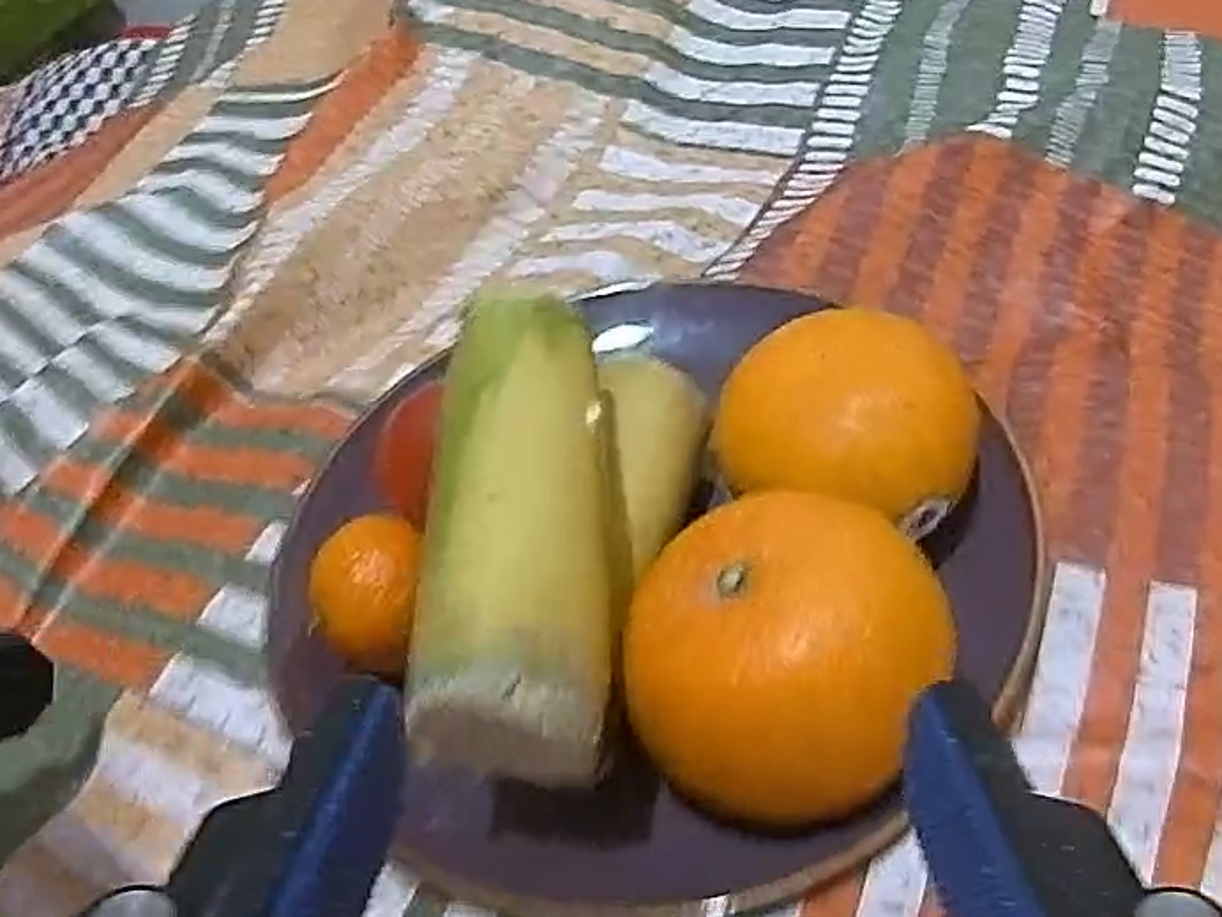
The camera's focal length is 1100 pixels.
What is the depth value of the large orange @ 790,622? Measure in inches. roughly 7.6 in
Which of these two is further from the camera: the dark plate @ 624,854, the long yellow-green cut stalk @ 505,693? the dark plate
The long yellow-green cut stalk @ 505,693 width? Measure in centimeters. roughly 3.6 cm
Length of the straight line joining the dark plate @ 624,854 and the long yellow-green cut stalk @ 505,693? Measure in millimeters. roughly 60 mm
